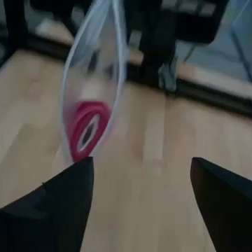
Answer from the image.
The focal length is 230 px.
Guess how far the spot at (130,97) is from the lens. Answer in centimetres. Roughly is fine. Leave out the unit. 60
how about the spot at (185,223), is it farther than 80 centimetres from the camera No.
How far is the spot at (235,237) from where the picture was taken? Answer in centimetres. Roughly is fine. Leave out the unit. 7
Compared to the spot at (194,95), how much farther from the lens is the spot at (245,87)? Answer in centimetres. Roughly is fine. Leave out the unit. 11
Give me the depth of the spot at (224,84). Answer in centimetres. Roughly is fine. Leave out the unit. 74
